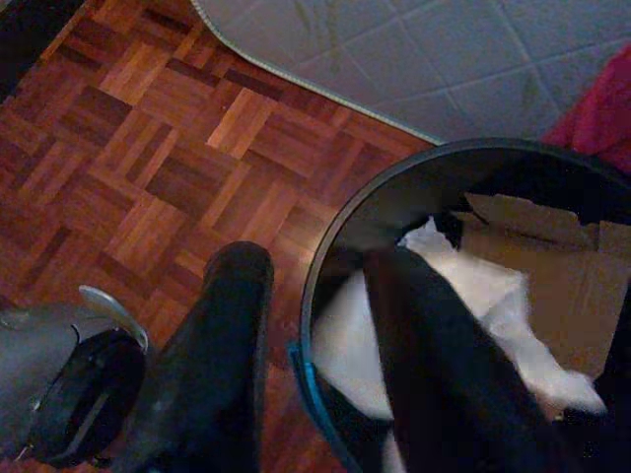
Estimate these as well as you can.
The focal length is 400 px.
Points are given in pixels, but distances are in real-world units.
**Question:** How far is pixel x=330, y=424 located from pixel x=596, y=141?
**Answer:** 0.272 m

**Question:** Depth check: which is nearer the camera, pixel x=471, y=197 or pixel x=283, y=155?
**Answer:** pixel x=471, y=197

**Question:** Who's farther from the camera here, pixel x=599, y=400 or pixel x=596, y=141?
**Answer:** pixel x=599, y=400

**Question:** Where along the depth axis is pixel x=500, y=57, counting from the camera?
**Answer:** 0.396 m

**Question:** Can you tell me whether pixel x=330, y=424 or pixel x=259, y=158 is closer to the camera?
**Answer:** pixel x=330, y=424

**Question:** Please estimate how far pixel x=599, y=400 lies from pixel x=283, y=155.
**Answer:** 0.500 m

